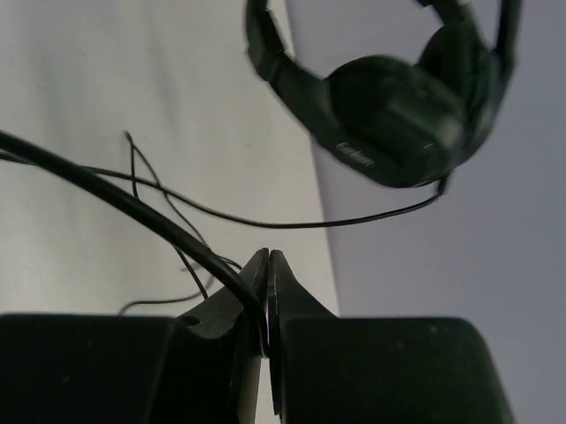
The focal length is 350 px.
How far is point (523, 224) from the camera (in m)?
0.49
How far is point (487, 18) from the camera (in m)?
0.48
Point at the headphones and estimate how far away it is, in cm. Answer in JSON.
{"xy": [401, 121], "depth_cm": 17.2}
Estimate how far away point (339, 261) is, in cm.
70.6
